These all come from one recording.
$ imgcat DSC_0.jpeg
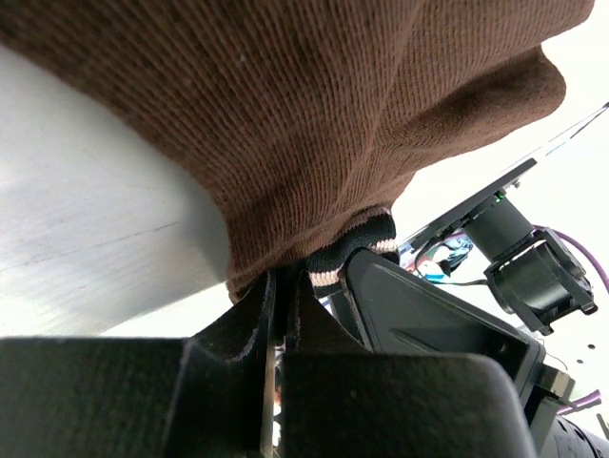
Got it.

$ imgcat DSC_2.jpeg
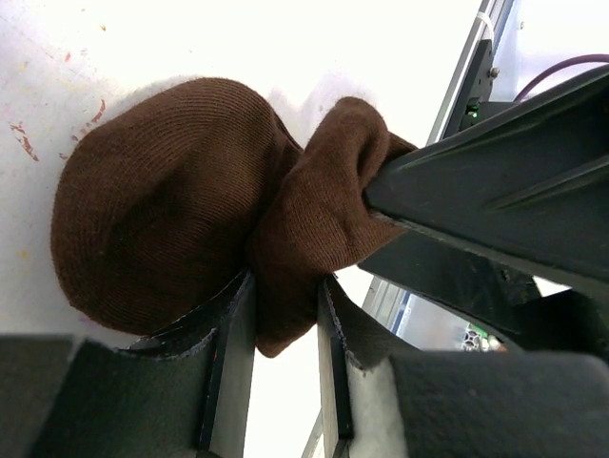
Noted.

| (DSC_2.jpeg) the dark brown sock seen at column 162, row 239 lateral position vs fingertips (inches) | 1.5 left |
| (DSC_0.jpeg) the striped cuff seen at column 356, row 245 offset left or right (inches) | 1.1 right |
